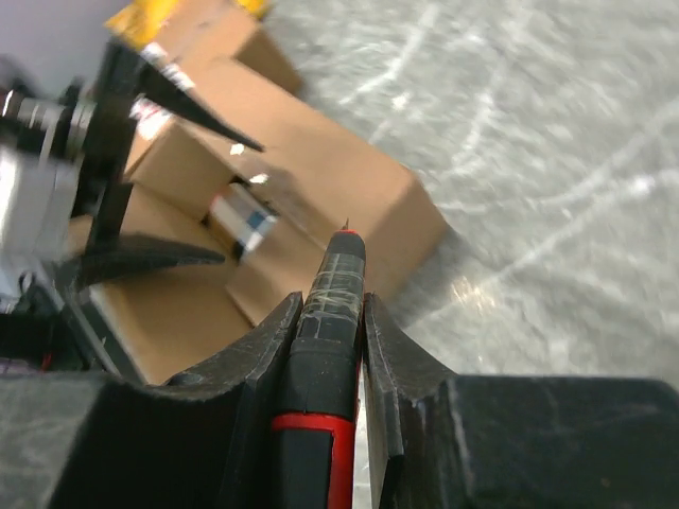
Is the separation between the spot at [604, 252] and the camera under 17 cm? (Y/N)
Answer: N
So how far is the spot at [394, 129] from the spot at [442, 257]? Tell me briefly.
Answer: 14.9 cm
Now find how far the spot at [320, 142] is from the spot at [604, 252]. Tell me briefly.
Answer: I get 23.3 cm.
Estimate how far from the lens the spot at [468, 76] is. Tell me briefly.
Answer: Roughly 41.1 cm from the viewpoint.
